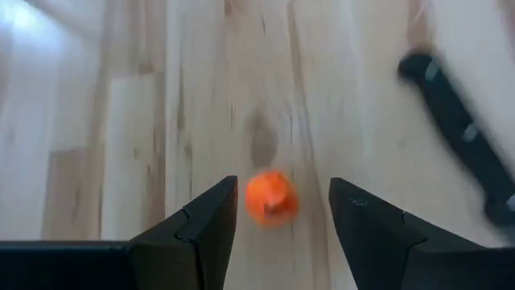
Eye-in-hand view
**Question:** Give the two-axis move, ignoring depth, that centers the gripper on the tiny orange-red fruit seen at column 270, row 196. In inches, please. Answer in a sentence.
**Answer:** For a straight-on approach to the tiny orange-red fruit seen at column 270, row 196, shift the end effector 0.2 inches left and 0.5 inches down.

**Question:** what's the forward distance to the tiny orange-red fruit seen at column 270, row 196 from the fingertips along the gripper's axis
In inches, please. Answer in a sentence.
**Answer:** The tiny orange-red fruit seen at column 270, row 196 lies ahead of the gripper tips, along the gripper axis, by 0.7 inches.

